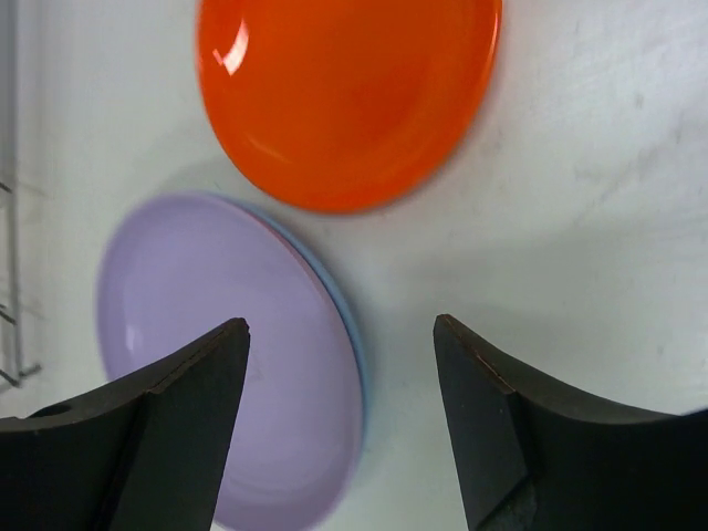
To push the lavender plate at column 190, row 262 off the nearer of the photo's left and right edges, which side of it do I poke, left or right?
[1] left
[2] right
[2]
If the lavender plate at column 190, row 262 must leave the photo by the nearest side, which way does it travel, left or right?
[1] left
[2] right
[1]
